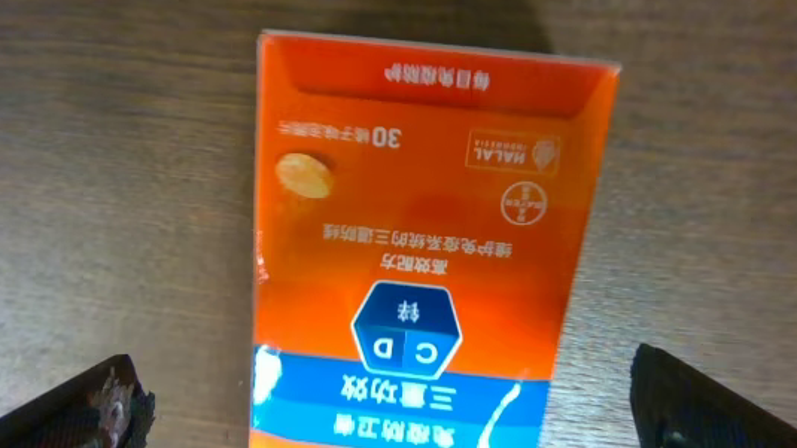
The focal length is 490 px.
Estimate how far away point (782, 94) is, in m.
0.122
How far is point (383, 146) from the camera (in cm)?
9.5
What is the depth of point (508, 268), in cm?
9.8
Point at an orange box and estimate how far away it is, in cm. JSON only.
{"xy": [431, 142], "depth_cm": 9.4}
